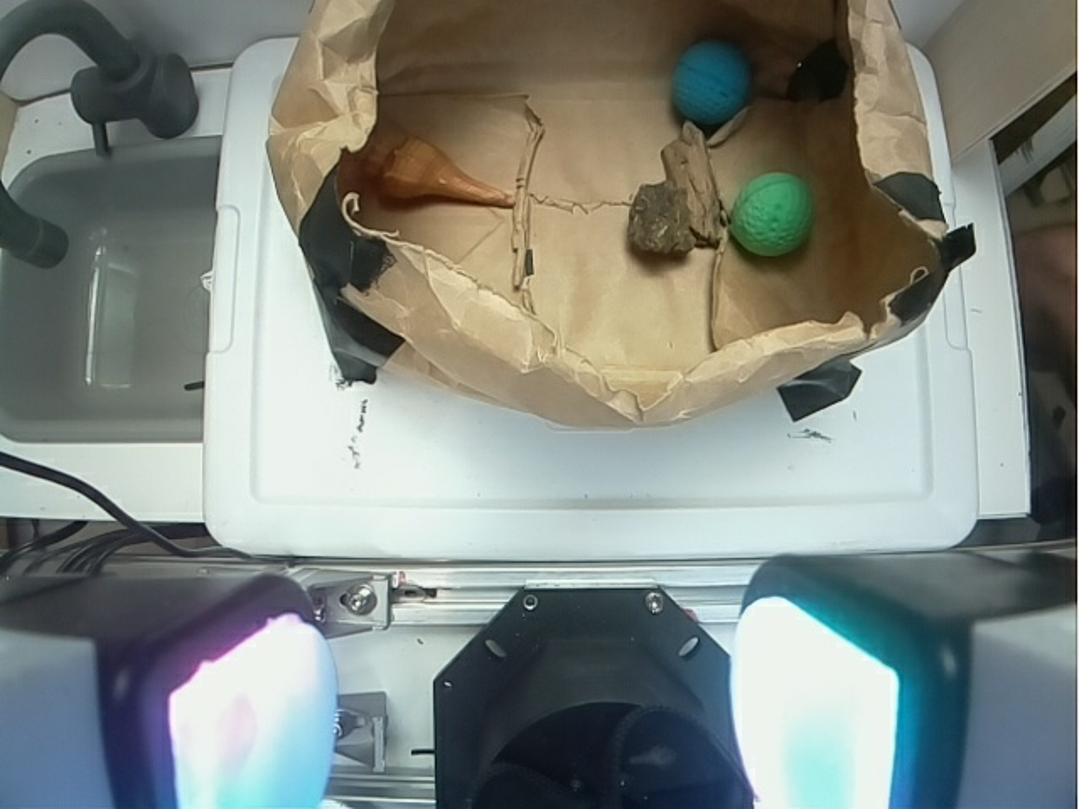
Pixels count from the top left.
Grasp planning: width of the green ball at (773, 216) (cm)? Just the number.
3.8
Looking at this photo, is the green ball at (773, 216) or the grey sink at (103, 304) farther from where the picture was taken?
grey sink
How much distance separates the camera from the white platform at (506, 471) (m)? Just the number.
0.290
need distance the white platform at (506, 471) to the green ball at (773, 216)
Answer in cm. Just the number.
17.9
